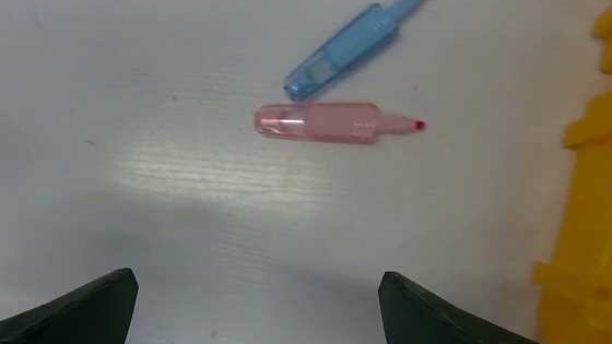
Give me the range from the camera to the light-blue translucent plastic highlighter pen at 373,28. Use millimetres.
Approx. 281 mm.
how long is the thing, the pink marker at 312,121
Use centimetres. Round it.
Approx. 12 cm.
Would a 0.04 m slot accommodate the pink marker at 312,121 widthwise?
Yes.
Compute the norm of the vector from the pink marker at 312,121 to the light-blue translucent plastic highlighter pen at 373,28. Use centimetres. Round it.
Approx. 7 cm.
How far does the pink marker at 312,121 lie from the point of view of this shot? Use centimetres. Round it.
Approx. 29 cm.
